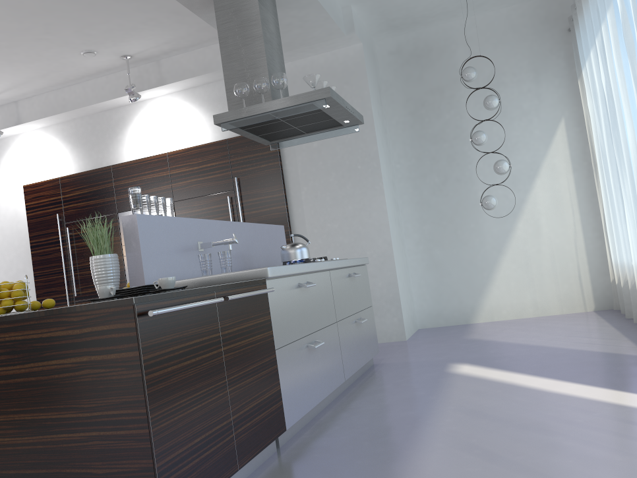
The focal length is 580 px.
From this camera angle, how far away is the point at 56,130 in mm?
7532

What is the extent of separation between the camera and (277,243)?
5.05 m

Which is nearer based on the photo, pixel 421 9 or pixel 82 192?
pixel 421 9

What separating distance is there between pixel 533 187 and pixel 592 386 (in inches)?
144

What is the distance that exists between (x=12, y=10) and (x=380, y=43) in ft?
13.1

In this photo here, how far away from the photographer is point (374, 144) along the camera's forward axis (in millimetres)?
6239

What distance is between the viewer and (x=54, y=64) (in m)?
6.40

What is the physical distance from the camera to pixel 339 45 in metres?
6.27

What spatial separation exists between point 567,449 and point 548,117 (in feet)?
16.2

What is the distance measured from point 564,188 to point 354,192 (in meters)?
2.32

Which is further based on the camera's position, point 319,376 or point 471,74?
point 471,74

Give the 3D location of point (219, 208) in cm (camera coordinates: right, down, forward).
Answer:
(-114, -35, 673)

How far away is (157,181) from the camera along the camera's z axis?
6991 millimetres

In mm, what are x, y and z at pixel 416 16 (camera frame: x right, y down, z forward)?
(1088, -2478, 6536)

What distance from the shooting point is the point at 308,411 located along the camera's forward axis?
3211 millimetres

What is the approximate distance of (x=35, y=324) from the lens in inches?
79.7

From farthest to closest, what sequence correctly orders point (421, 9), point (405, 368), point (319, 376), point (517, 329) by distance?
point (421, 9)
point (517, 329)
point (405, 368)
point (319, 376)

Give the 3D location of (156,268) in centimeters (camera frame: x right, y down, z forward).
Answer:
(-91, 17, 327)

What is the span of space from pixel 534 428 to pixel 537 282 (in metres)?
4.13

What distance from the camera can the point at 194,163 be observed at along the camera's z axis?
6.84m

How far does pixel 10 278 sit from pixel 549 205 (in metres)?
6.84

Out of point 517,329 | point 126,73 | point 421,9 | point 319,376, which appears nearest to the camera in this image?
point 319,376

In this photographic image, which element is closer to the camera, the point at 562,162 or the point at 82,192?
the point at 562,162
